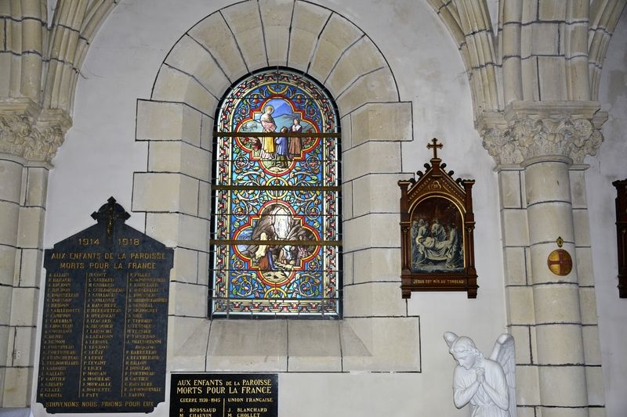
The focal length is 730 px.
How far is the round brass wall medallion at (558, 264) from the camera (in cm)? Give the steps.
Endpoints: (559, 248), (559, 276)
True size ≈ 24.7 cm
Size in pixels = 276 - 248 = 28 px
Depth = focal length × true size / size in pixels = 730 × 24.7 / 28 = 644.0 cm
